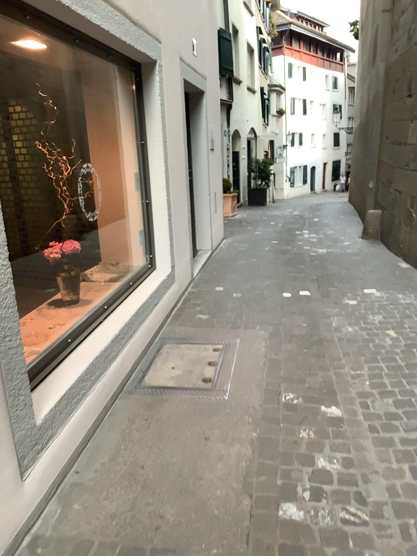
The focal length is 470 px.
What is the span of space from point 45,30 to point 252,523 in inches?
97.8

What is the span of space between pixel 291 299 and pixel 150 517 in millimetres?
2895

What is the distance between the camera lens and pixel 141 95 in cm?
376

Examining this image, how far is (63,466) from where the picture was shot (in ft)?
6.95

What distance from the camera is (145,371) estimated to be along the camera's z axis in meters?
3.11

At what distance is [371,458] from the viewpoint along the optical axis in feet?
7.20

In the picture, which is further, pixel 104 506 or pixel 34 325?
pixel 34 325

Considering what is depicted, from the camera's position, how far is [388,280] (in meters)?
4.91

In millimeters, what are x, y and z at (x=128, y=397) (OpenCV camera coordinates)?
(-483, 721, 2773)

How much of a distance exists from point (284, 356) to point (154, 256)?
1.48m

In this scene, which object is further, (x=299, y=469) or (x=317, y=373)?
(x=317, y=373)

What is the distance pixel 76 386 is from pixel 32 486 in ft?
1.70

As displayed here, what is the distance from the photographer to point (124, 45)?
9.64ft

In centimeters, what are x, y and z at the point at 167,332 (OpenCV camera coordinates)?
(-34, 45, 377)

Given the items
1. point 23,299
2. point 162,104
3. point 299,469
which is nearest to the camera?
point 299,469

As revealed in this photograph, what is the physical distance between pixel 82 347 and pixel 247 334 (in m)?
1.50

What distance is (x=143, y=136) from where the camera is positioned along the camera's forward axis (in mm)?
3812

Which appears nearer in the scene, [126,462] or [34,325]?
[126,462]

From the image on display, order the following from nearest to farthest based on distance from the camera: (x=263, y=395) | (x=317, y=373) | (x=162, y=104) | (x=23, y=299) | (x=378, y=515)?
(x=378, y=515) < (x=263, y=395) < (x=317, y=373) < (x=162, y=104) < (x=23, y=299)

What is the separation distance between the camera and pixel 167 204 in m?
4.02

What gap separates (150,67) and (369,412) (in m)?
2.94

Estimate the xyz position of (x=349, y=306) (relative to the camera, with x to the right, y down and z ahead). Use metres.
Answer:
(1.28, 0.27, 4.25)

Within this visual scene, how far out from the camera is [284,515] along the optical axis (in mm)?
1873
